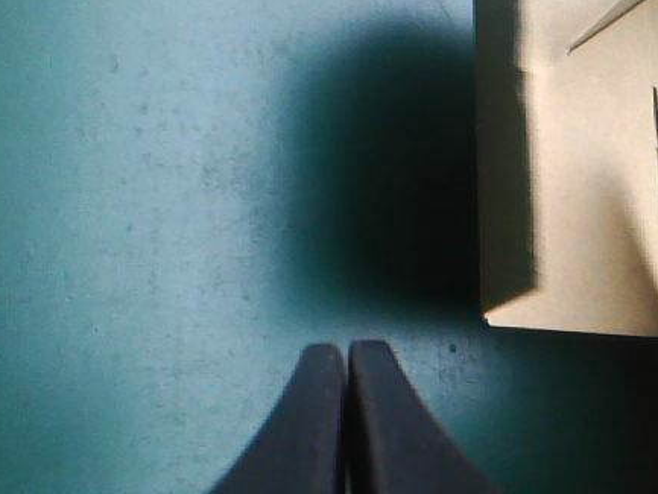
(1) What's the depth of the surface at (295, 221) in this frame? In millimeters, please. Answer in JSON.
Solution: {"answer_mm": 326}
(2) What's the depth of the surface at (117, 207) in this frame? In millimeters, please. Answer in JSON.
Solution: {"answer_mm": 298}
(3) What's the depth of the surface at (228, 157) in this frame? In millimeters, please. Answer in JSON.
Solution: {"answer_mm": 320}
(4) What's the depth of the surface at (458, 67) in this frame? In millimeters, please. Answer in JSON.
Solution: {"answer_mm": 369}
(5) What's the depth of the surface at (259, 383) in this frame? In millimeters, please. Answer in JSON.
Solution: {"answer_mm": 312}
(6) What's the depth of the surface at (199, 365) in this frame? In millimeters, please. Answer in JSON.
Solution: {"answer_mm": 303}
